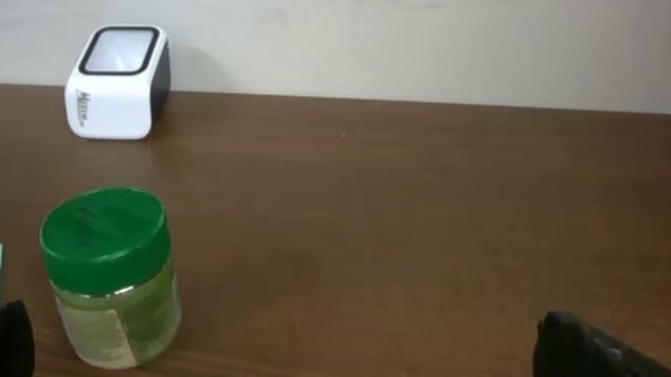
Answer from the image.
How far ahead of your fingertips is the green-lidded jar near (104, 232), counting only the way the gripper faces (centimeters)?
15.0 centimeters
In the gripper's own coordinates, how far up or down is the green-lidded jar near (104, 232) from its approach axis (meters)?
0.078 meters down
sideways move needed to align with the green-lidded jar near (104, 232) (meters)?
0.086 meters to the left
